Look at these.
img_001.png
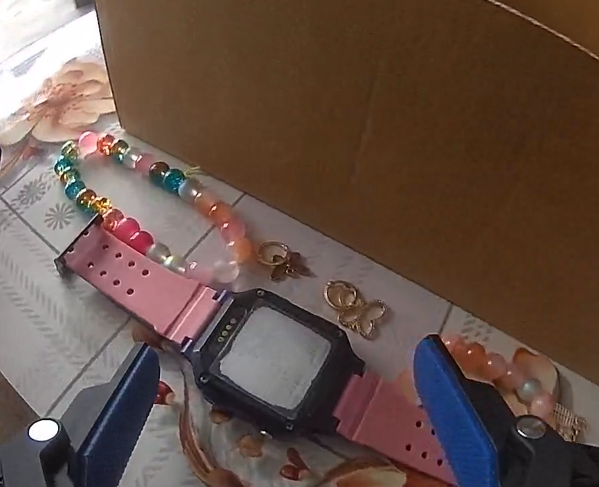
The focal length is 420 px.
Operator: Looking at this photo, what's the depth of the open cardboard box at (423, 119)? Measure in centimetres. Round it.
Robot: 9
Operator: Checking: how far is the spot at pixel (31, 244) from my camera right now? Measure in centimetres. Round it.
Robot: 13
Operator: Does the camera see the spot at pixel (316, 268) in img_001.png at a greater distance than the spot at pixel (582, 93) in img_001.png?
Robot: yes
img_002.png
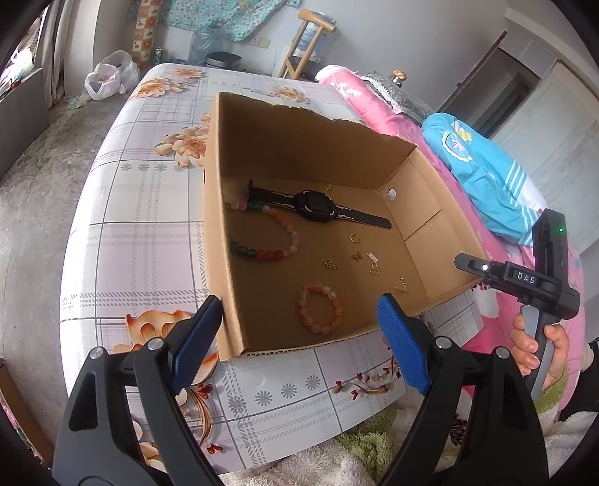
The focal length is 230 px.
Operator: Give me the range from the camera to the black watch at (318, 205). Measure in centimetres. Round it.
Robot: 28
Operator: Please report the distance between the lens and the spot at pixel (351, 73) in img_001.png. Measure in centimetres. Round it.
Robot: 9
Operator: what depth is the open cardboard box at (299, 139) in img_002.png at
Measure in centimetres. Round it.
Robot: 25
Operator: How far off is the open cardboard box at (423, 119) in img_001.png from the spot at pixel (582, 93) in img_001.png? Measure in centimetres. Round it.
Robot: 4
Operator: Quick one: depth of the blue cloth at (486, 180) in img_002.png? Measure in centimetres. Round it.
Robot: 53
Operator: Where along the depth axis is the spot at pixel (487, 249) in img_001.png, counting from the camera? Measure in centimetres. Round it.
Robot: 11
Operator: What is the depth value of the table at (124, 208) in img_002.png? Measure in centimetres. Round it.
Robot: 19
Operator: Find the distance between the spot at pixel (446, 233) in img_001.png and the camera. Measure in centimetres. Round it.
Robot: 11
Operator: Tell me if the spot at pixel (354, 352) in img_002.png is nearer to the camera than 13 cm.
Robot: no
